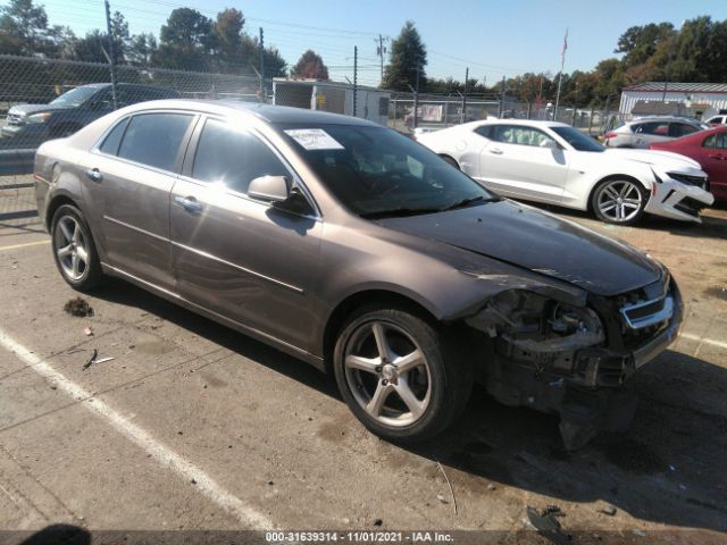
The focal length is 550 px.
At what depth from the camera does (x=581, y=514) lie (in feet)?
8.04

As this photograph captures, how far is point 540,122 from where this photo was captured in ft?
30.9

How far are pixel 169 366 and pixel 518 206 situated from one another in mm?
2642

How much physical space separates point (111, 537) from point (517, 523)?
65.8 inches

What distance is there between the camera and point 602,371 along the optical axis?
2.46 metres

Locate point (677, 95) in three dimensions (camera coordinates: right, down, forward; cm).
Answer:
(3804, -2139, 6706)

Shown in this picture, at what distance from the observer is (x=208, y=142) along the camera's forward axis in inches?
143

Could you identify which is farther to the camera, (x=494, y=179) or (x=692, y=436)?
(x=494, y=179)

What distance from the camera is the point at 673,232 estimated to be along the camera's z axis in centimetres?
813

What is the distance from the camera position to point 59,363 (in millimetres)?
3578

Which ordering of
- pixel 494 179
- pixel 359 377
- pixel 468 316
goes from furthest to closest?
pixel 494 179
pixel 359 377
pixel 468 316

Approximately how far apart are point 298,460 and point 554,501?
1219 mm

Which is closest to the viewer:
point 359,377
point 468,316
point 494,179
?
point 468,316

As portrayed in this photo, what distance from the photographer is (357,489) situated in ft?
8.36

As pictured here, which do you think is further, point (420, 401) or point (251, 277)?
point (251, 277)

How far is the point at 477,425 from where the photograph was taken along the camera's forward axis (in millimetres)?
3107

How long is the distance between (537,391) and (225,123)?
250cm

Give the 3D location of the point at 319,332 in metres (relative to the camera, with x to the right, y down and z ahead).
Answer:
(-0.24, 0.33, 3.02)

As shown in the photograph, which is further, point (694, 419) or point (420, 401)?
point (694, 419)

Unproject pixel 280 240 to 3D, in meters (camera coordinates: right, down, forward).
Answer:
(-0.47, -0.18, 3.11)

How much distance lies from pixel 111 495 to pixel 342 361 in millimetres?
1236

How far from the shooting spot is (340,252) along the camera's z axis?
2889mm

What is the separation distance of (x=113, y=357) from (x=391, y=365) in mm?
2037
